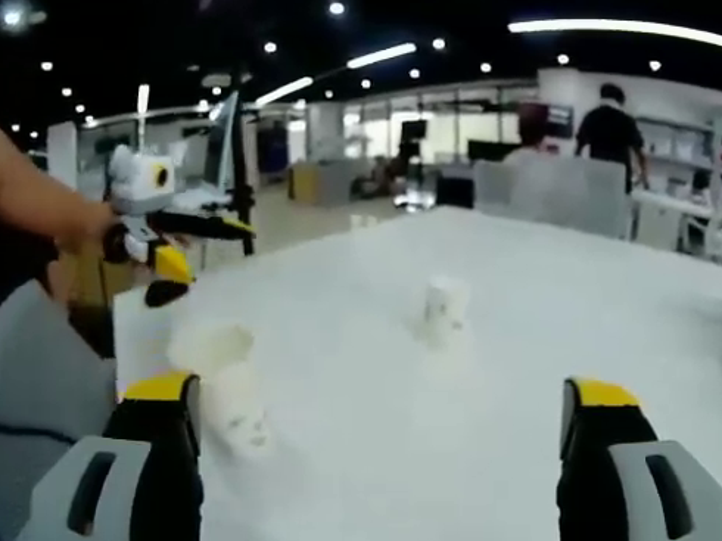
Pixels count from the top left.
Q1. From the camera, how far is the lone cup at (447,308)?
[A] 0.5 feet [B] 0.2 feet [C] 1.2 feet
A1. C

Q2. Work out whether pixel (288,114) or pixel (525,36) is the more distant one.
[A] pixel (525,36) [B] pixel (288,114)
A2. B

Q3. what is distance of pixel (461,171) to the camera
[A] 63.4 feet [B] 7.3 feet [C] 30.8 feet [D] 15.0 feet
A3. D

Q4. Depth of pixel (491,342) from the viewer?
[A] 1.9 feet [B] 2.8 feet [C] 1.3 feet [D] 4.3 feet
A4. C

